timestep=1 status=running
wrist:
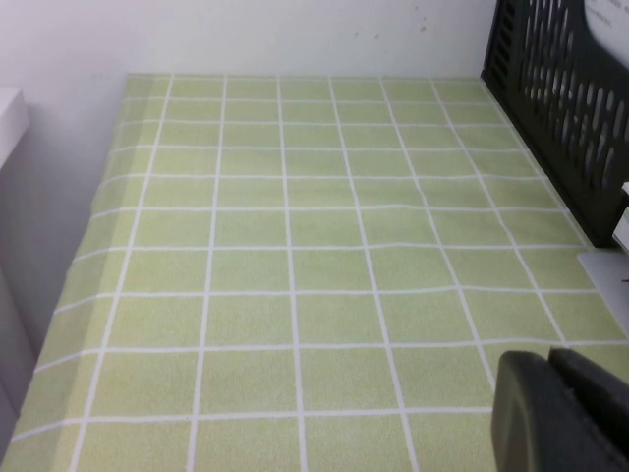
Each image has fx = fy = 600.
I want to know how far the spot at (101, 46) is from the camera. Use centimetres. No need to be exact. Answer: The distance between the lens and the spot at (101, 46) is 55 centimeters.
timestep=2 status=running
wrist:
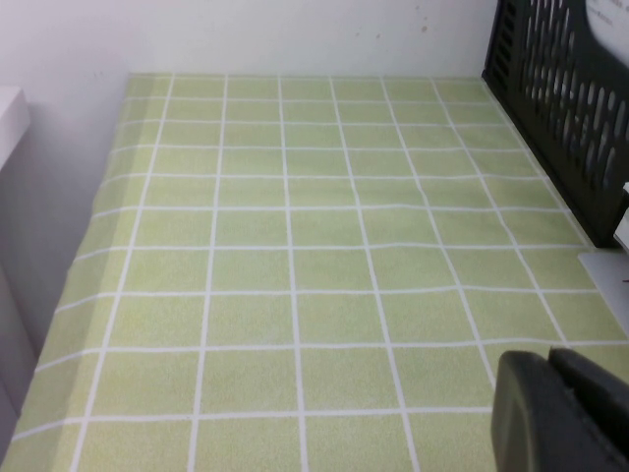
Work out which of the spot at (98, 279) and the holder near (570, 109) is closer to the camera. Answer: From the camera's viewpoint, the closer of the spot at (98, 279) and the holder near (570, 109) is the spot at (98, 279).
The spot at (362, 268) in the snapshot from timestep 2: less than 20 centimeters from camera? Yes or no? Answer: no
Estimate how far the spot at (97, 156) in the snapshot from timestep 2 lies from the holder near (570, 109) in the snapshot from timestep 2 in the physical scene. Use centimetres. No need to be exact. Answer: The distance from the holder near (570, 109) in the snapshot from timestep 2 to the spot at (97, 156) in the snapshot from timestep 2 is 45 centimeters.
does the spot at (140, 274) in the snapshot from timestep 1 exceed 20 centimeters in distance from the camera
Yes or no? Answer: yes
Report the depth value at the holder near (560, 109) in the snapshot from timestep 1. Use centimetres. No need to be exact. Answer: The photo places the holder near (560, 109) in the snapshot from timestep 1 at a depth of 46 centimeters.
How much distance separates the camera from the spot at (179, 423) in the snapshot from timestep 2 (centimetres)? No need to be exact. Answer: Judging by eye, the spot at (179, 423) in the snapshot from timestep 2 is 28 centimeters from the camera.
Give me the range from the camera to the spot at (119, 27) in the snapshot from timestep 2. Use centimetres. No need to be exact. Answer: The spot at (119, 27) in the snapshot from timestep 2 lies at roughly 55 centimeters from the camera.
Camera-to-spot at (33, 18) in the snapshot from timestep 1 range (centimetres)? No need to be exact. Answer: The spot at (33, 18) in the snapshot from timestep 1 sits 53 centimeters from the camera.
